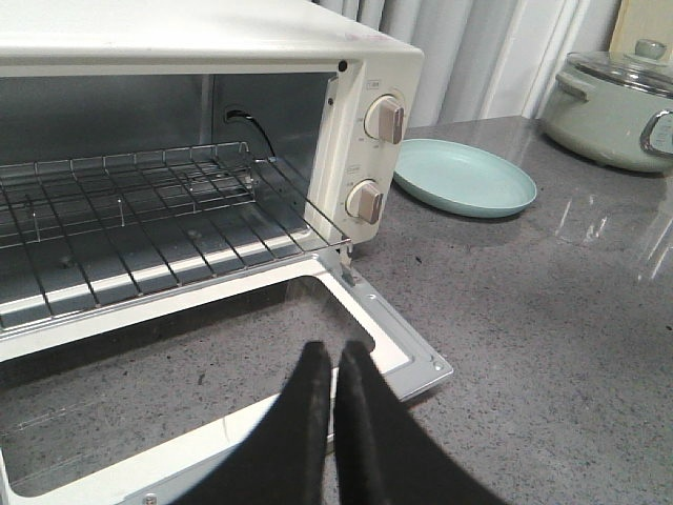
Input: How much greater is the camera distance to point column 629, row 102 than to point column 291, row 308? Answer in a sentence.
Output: The depth gap between point column 291, row 308 and the farther point column 629, row 102 is 34.6 centimetres.
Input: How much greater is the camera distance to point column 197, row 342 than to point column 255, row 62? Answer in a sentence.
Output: The depth gap between point column 255, row 62 and the farther point column 197, row 342 is 5.7 centimetres.
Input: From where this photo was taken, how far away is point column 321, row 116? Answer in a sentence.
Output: Point column 321, row 116 has a depth from the camera of 40.7 centimetres.
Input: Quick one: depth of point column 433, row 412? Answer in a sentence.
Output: The photo places point column 433, row 412 at a depth of 36.3 centimetres.
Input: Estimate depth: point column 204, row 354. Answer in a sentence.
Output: In this image, the depth of point column 204, row 354 is roughly 37.1 centimetres.
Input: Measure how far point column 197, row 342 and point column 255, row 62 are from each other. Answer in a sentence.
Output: Going straight from point column 197, row 342 to point column 255, row 62 covers 20.0 centimetres.
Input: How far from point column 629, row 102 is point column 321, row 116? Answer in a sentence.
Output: The real-world distance between point column 321, row 116 and point column 629, row 102 is approximately 58.2 centimetres.
